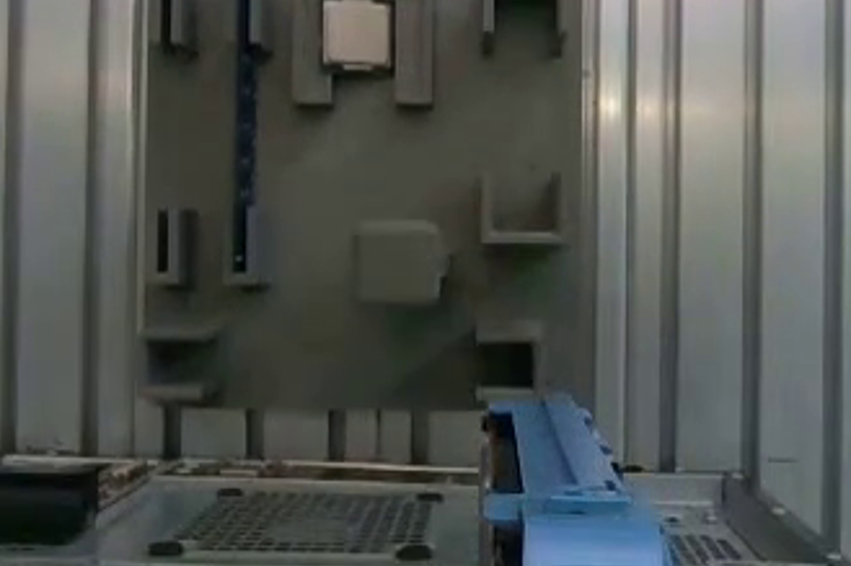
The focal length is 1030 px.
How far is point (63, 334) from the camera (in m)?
0.50
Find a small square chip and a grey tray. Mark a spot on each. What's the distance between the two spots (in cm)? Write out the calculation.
Small square chip: pixel (355, 32), depth ≈ 48.0 cm
Grey tray: pixel (360, 133), depth ≈ 48.8 cm
Offset across the image ≈ 4.6 cm
Depth offset = 48.8 − 48.0 = 0.8 cm
Total distance = √(offset across the image² + depth offset²) = √(4.6² + 0.8²) = 4.7 cm
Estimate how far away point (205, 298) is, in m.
0.48
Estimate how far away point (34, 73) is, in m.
0.50
